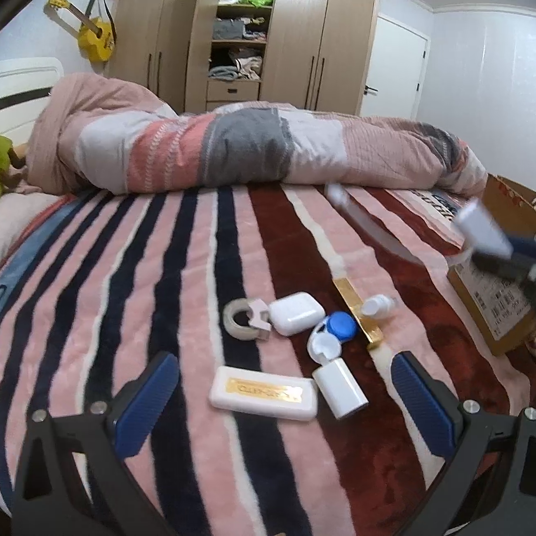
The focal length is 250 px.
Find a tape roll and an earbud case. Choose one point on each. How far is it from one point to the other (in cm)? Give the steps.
Tape roll: pixel (242, 325), depth ~ 24.2 cm
Earbud case: pixel (297, 312), depth ~ 24.7 cm
Gap across the image ~ 5.5 cm
Depth gap = 24.7 - 24.2 = 0.5 cm
Total distance = sqrt(gap across the image**2 + depth gap**2) = sqrt(5.5**2 + 0.5**2) = 5.5 cm
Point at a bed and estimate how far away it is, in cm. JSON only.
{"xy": [121, 289], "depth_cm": 25.6}
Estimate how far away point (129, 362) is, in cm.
19.2
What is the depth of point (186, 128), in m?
0.438
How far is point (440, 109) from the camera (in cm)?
188.7
